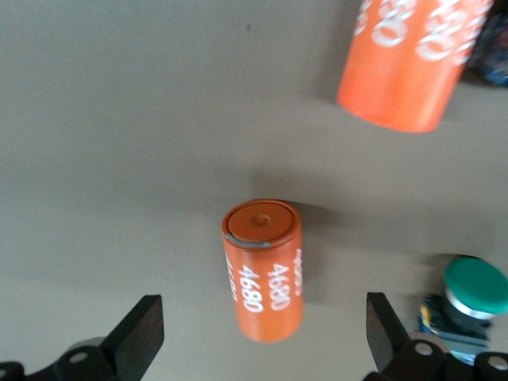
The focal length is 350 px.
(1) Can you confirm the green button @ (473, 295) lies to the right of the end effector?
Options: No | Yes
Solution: Yes
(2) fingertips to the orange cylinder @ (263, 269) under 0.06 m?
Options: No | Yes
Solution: Yes
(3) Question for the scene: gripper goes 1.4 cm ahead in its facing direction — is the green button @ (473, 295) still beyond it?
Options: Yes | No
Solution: Yes
